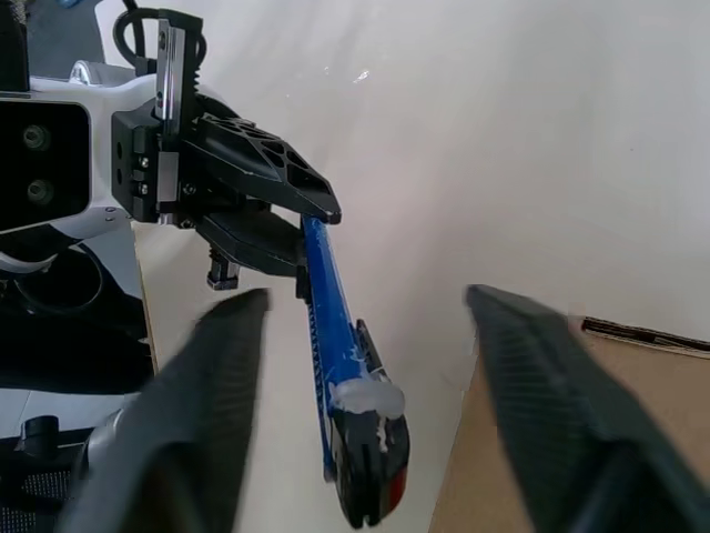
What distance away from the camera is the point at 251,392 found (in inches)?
3.43

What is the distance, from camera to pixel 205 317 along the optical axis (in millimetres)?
87

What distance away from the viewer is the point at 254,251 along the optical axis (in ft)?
0.497

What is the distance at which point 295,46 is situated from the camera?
352 mm

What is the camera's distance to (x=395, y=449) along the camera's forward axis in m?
0.071

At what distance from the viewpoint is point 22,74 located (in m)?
0.135

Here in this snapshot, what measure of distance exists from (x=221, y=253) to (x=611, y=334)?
13.3 centimetres

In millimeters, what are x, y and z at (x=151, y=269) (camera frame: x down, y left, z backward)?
(3, 146, -324)

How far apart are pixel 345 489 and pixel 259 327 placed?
0.132ft

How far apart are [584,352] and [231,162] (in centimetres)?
11.6

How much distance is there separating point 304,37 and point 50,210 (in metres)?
0.265

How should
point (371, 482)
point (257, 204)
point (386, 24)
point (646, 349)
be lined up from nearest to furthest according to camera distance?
point (371, 482)
point (646, 349)
point (257, 204)
point (386, 24)

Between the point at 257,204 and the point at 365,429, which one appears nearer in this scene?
the point at 365,429

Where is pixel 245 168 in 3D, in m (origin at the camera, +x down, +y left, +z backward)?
(-0.031, 0.033, -0.141)

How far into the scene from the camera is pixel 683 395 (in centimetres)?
10.9

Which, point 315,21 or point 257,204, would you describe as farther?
point 315,21

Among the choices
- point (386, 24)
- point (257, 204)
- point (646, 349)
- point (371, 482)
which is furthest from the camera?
point (386, 24)

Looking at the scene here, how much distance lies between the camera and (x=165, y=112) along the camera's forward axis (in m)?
0.148

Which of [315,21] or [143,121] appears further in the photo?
[315,21]

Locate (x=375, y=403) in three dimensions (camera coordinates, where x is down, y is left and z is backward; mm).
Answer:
(24, -5, -75)

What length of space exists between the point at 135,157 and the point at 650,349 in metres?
0.169

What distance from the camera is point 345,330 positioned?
9.2cm

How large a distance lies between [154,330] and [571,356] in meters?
0.287
